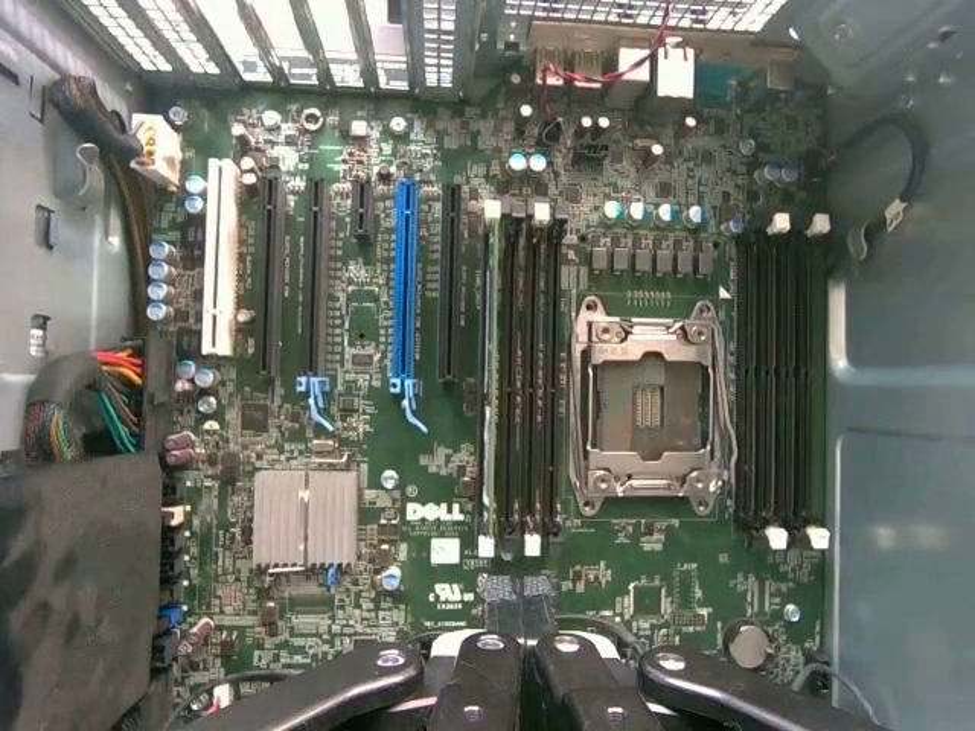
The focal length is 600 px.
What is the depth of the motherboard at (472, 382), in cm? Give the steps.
Physical span ≈ 25.9 cm
Opposite edges: (177, 386), (739, 380)
Apparent span = √((739 - 177)² + (386 - 380)²) = 562 px
Depth = focal length × physical span / apparent span = 600 × 25.9 / 562 = 27.7 cm
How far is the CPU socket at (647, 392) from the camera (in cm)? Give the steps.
Physical span ≈ 8.4 cm
Opposite edges: (646, 318), (649, 497)
Apparent span = √((649 - 646)² + (497 - 318)²) = 179 px
Depth = focal length × physical span / apparent span = 600 × 8.4 / 179 = 28.2 cm
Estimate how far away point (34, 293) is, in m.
0.20
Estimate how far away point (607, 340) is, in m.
0.28
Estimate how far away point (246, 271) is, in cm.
27.3
